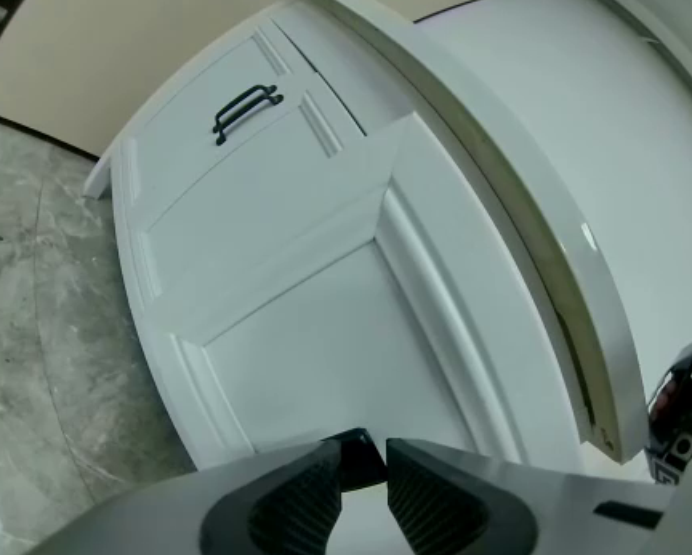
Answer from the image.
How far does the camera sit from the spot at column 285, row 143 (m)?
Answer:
I'd estimate 0.324 meters.
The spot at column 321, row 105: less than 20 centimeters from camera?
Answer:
No.
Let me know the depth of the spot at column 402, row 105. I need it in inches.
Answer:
That's 11.1 inches.
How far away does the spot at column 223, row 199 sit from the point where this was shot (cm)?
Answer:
I'd say 34.0 centimeters.
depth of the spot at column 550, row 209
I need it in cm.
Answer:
It's about 19.0 centimeters away.
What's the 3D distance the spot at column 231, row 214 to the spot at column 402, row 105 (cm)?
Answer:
Estimated: 26.8 centimeters.
